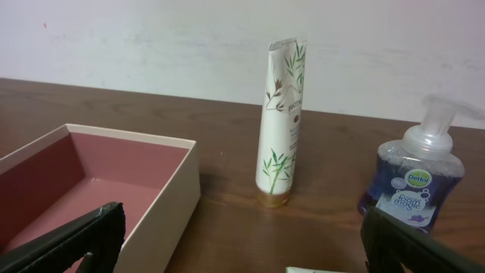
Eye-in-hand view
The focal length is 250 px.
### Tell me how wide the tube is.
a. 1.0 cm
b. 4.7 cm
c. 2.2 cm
b. 4.7 cm

